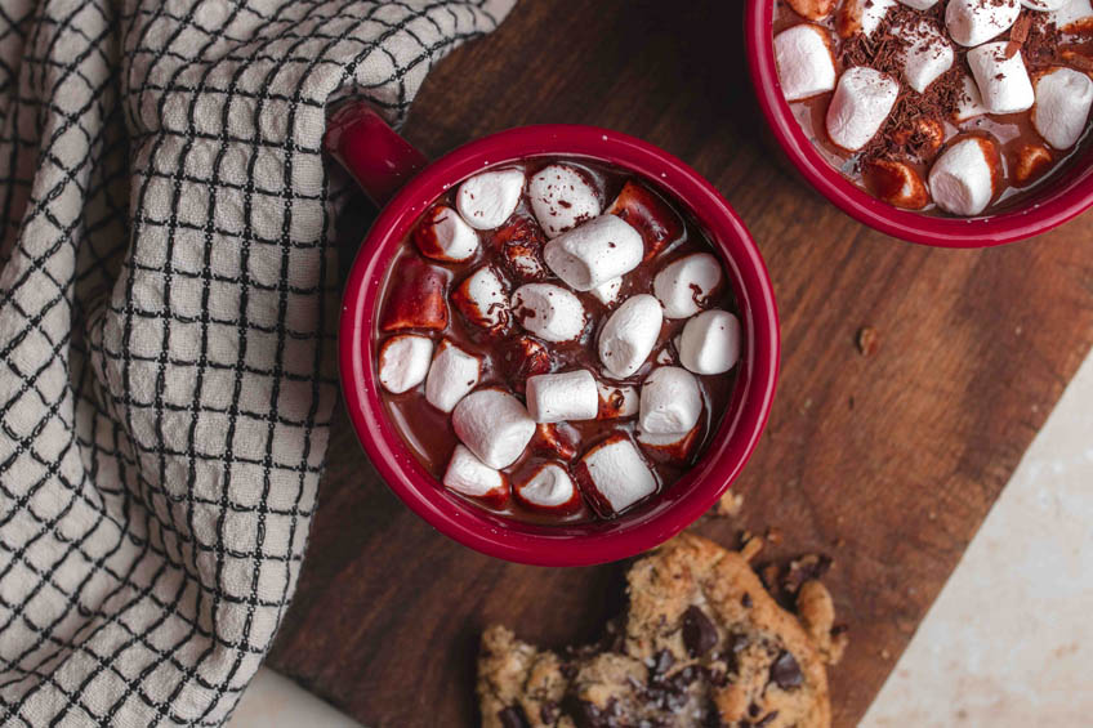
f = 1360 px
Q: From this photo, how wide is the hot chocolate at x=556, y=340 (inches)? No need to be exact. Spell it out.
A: three inches
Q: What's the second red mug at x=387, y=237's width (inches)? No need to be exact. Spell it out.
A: three inches
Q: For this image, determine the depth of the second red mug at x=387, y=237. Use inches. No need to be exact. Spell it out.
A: ten inches
